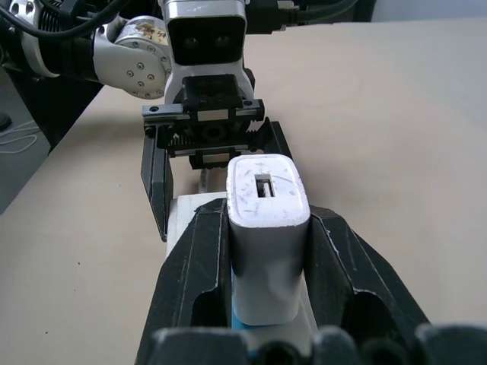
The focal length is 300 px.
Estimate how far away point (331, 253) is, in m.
0.069
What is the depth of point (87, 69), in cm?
25.3
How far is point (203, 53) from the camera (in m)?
0.169
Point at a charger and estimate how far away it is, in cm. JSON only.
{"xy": [266, 221], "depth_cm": 7.7}
